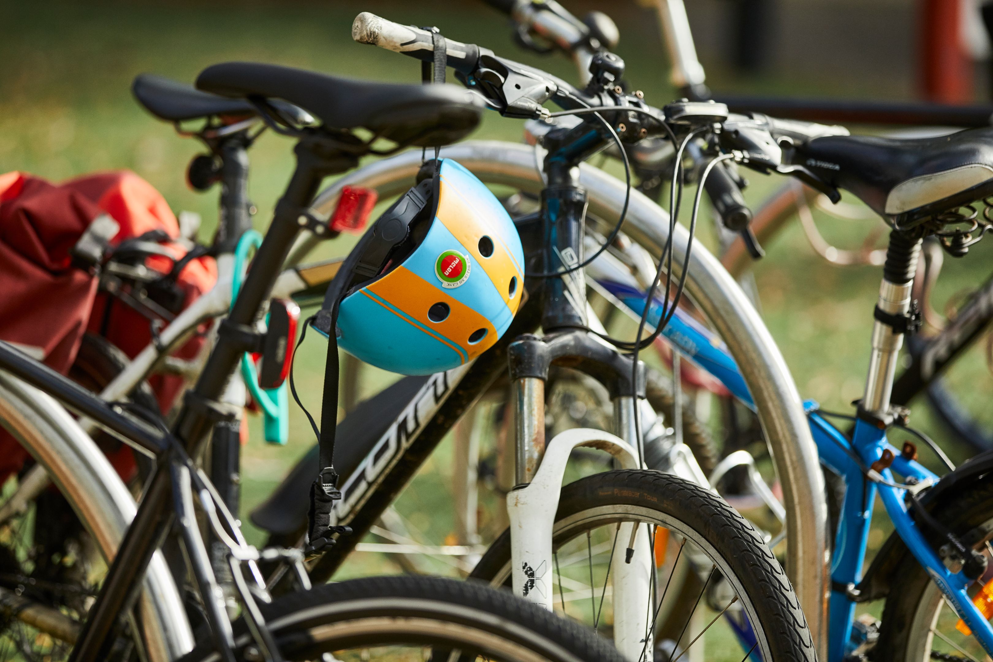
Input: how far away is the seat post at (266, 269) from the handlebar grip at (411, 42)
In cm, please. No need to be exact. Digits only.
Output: 23
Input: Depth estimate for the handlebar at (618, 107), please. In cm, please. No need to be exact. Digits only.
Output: 134
